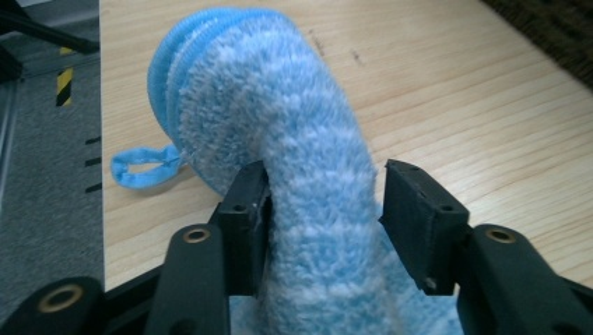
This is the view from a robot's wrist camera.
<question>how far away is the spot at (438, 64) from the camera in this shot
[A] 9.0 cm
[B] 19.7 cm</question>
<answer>[B]</answer>
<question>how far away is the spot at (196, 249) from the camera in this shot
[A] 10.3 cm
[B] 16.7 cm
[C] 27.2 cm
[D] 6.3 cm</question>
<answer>[D]</answer>
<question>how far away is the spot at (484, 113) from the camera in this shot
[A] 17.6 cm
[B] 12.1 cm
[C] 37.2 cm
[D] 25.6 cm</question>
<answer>[A]</answer>
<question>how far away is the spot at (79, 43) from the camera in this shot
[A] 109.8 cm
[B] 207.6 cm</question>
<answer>[A]</answer>
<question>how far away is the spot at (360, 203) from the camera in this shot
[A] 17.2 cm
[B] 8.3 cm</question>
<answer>[B]</answer>
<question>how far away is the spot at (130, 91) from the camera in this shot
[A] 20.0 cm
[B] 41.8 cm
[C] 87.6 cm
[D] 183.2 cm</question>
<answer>[A]</answer>
